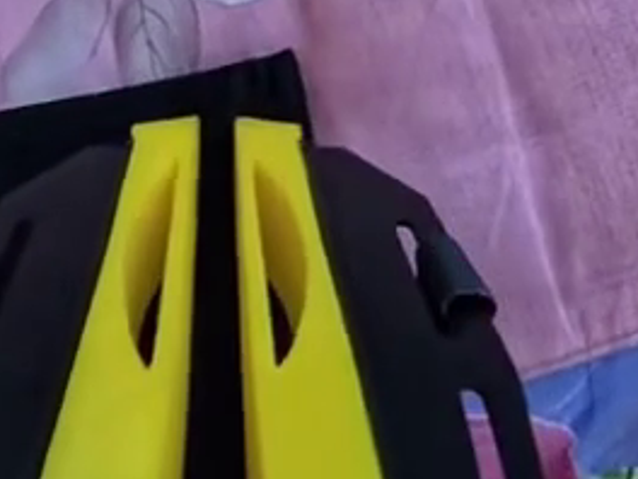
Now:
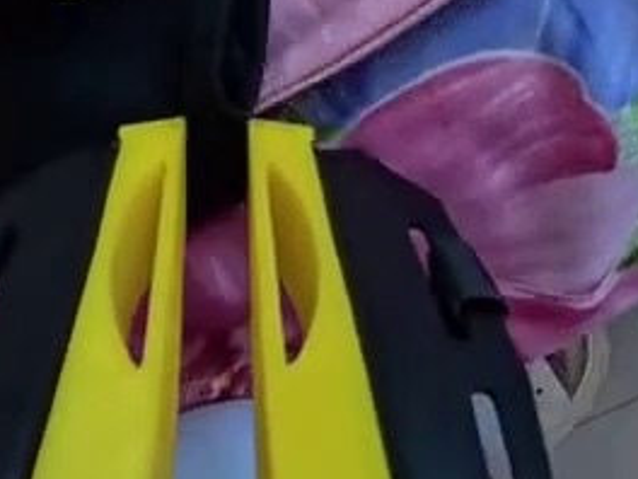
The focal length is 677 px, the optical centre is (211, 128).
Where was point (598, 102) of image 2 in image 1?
[583, 475]
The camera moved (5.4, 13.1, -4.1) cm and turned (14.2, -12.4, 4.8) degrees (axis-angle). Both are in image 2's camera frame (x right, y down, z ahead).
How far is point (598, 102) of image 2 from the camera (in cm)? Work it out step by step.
Same point in image 1: (583, 475)
Lens distortion: too large to triangulate
Depth by eye ≈ 15.0 cm
